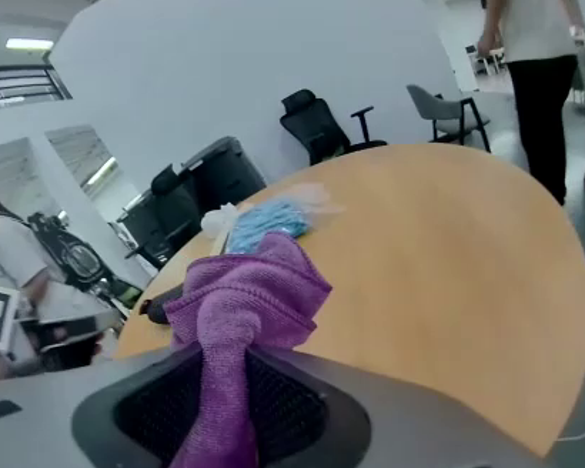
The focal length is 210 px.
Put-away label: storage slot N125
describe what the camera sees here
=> A gripper holds a purple cloth in front of a round light-wood table with a blue bundle on it, with chairs and two people around the room.
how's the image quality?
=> Bright but a bit soft and blurry
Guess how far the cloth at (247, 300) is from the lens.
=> 0.3 ft or so.
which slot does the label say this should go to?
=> It should go to storage slot N125.
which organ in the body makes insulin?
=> The pancreas
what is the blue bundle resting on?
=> The tabletop
